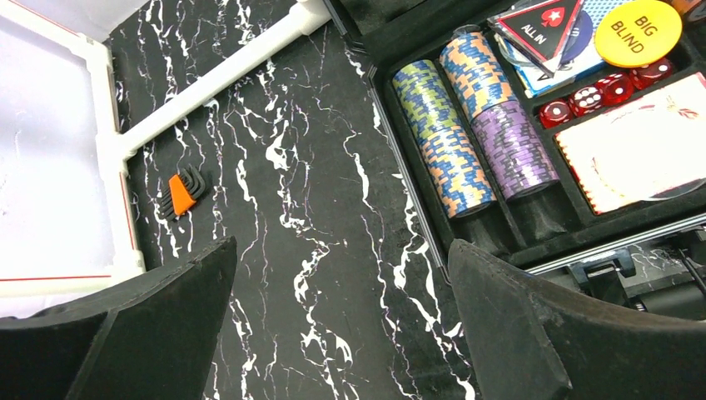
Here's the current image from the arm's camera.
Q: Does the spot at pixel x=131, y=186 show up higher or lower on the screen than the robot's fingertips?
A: Higher
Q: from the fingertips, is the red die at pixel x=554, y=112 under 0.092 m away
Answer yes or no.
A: No
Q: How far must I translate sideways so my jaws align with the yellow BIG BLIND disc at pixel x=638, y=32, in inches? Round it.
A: right by 8
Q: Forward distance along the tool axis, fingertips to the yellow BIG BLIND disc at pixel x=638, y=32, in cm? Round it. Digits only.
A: 17
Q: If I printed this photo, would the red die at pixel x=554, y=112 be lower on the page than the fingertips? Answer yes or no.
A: No
